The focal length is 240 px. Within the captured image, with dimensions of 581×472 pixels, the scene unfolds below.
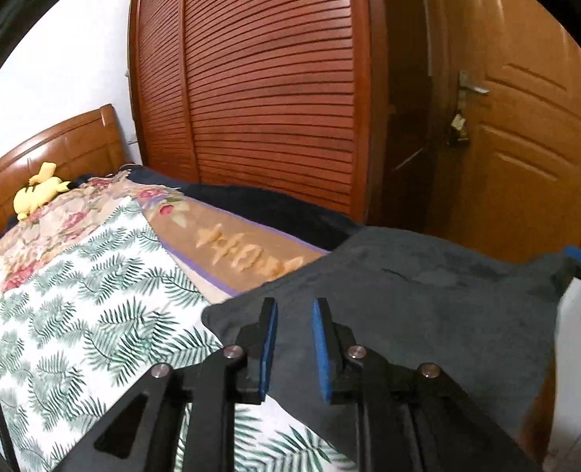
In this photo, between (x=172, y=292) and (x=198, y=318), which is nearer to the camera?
(x=198, y=318)

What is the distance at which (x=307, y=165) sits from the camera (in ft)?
1.857

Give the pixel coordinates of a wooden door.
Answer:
(534, 139)

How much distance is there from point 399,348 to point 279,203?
15.91 inches

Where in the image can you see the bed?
[83, 296]

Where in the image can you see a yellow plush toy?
(36,194)

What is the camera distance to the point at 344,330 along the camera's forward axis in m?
0.094

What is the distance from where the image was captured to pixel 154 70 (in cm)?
84.2

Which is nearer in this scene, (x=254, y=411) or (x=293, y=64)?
(x=254, y=411)

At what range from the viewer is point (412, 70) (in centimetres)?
45.9

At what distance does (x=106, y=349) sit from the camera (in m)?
0.280

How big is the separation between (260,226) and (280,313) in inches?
10.57

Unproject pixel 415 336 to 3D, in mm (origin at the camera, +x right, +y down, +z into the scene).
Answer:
(111, 89, 180)

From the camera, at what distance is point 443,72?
0.602 meters

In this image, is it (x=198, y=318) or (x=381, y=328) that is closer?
(x=381, y=328)

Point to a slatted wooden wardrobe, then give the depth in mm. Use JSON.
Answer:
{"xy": [260, 99], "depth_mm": 552}

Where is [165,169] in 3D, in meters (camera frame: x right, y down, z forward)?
(-0.682, -0.365, 1.148)

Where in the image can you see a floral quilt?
[83, 209]

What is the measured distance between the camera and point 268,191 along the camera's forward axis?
56.8 cm

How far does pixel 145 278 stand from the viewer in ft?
1.367

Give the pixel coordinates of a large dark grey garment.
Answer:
(417, 308)

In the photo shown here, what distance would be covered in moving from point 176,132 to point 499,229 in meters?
1.449

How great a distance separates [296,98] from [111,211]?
27.46 inches
